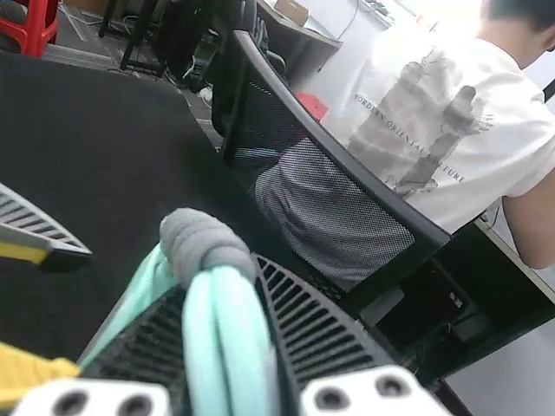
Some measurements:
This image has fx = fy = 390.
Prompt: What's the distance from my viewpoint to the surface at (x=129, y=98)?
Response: 57.6 cm

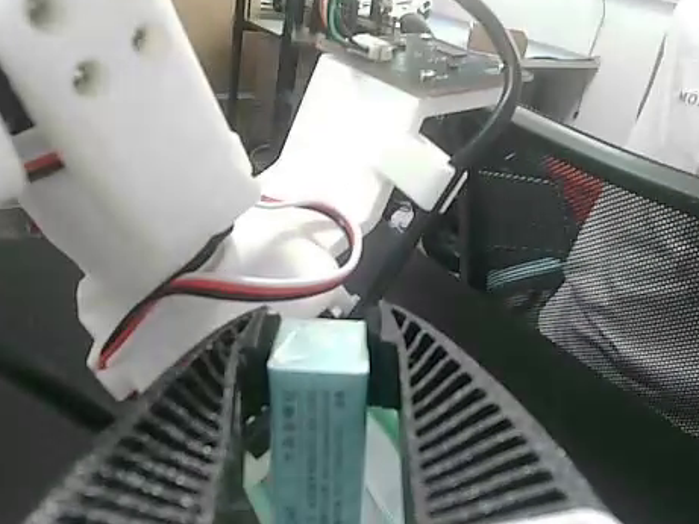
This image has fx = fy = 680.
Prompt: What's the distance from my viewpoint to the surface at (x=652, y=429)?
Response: 45.7 cm

